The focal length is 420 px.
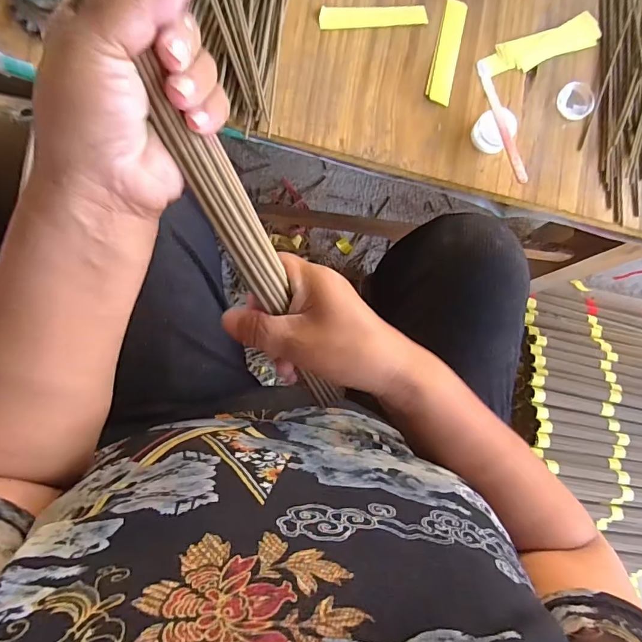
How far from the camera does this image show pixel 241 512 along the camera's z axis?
0.592ft

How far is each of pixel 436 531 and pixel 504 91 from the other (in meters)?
0.438

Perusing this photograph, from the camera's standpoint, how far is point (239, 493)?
19.1 centimetres

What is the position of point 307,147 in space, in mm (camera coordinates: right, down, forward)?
(-12, -165, 408)

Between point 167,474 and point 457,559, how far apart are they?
0.459 feet

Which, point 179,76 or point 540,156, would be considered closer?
point 179,76

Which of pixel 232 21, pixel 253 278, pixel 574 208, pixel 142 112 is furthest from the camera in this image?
pixel 574 208

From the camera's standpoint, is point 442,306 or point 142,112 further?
point 442,306

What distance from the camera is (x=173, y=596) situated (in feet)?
0.458

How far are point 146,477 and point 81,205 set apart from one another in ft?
0.425

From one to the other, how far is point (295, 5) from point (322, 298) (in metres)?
0.329

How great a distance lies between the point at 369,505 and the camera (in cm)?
19.9

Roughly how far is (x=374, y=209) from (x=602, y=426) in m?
0.575

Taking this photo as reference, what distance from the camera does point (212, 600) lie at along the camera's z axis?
0.466 feet

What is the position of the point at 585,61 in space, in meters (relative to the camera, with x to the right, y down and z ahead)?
(0.285, -0.279, 0.450)

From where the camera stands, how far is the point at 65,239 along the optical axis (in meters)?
0.203

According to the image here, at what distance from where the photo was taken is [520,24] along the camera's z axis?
1.467 feet

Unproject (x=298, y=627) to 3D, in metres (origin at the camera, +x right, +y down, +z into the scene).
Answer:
(-0.008, 0.105, 0.141)

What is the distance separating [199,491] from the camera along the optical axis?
18.9 cm

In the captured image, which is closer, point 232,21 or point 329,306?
point 329,306

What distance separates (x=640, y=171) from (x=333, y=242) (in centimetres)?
50.9

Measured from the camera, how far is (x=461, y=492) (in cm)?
23.6

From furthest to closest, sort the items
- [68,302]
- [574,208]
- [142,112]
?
[574,208], [68,302], [142,112]
